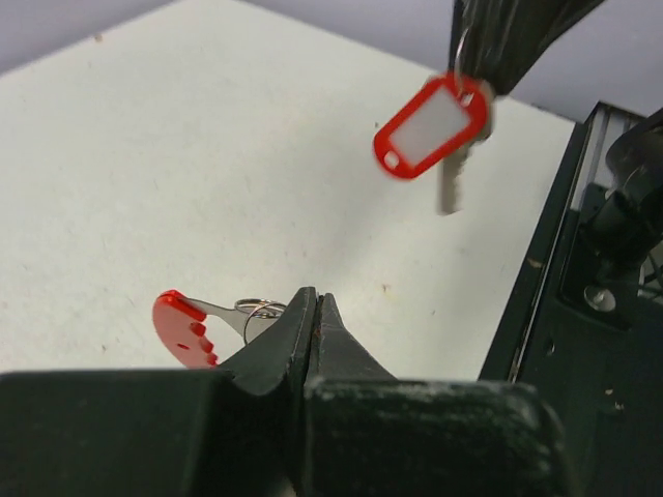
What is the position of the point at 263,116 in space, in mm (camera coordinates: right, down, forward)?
(-88, -183, 546)

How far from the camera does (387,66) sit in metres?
0.653

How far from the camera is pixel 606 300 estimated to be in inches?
15.37

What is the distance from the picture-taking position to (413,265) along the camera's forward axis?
408 mm

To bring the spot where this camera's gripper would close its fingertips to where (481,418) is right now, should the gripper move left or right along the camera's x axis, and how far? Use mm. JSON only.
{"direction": "right", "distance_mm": 17}

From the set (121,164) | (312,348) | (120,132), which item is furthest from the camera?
(120,132)

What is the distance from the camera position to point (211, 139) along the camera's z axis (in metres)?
0.508

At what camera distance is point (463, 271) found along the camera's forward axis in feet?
1.341

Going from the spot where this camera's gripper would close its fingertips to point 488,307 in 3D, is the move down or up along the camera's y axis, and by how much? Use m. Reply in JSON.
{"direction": "down", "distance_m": 0.034}

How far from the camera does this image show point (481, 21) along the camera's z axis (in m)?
0.118

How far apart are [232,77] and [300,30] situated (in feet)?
0.641

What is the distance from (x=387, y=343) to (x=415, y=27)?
57.2cm

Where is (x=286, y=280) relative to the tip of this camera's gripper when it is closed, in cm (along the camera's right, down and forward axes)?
(-3.5, 0.8, 23.6)

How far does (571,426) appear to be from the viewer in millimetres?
321

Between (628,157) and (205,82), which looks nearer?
(628,157)

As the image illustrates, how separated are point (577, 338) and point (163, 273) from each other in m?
0.389

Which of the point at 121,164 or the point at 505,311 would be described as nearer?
the point at 505,311

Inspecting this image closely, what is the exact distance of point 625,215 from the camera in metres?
0.383

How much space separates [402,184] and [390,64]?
0.287 m

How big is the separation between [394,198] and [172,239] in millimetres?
244

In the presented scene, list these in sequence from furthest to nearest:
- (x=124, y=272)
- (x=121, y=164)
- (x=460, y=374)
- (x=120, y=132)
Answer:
(x=120, y=132) > (x=121, y=164) > (x=124, y=272) > (x=460, y=374)

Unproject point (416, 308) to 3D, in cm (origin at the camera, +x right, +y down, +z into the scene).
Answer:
(8.1, 5.1, 37.8)

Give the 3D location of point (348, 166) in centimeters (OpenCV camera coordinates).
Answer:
(2.3, -10.6, 49.6)

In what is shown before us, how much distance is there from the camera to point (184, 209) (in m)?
0.433

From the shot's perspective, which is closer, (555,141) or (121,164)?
(121,164)

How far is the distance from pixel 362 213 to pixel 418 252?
0.075m

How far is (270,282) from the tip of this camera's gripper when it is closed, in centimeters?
24.0
